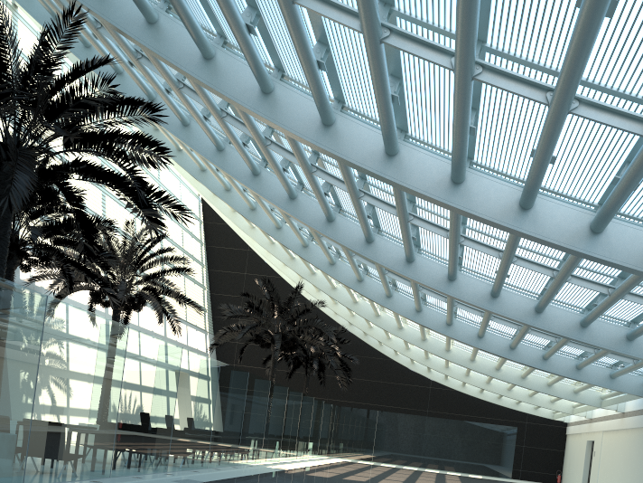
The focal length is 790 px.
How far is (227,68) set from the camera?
38.0ft

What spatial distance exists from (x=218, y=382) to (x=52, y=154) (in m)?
8.39

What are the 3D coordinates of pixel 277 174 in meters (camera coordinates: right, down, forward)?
(-0.83, -1.24, 15.99)

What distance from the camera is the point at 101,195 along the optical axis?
30820 millimetres

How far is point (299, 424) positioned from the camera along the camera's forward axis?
3006 cm

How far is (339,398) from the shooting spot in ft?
134

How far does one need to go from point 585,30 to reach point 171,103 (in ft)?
39.6

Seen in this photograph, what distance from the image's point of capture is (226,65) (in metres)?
11.6

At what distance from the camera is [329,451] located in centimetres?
3850

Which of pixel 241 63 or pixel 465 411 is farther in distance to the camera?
pixel 465 411

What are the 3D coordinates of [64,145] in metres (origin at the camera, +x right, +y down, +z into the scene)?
(-3.70, -1.32, 12.24)

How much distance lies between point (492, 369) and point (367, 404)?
549 inches

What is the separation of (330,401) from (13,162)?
3181cm

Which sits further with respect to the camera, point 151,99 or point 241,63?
point 151,99

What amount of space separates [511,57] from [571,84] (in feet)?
3.15

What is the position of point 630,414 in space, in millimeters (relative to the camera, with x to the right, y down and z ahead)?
(10469, 5691, 25596)

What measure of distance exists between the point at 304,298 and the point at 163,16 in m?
31.2

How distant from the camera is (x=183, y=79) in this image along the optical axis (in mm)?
15239

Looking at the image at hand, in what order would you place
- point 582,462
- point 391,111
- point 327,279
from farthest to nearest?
1. point 582,462
2. point 327,279
3. point 391,111

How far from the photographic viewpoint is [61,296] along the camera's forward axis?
2213cm

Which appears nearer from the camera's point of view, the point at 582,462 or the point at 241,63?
the point at 241,63

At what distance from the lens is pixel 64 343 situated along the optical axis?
11.7 metres

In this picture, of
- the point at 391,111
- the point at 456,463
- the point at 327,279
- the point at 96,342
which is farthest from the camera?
the point at 456,463
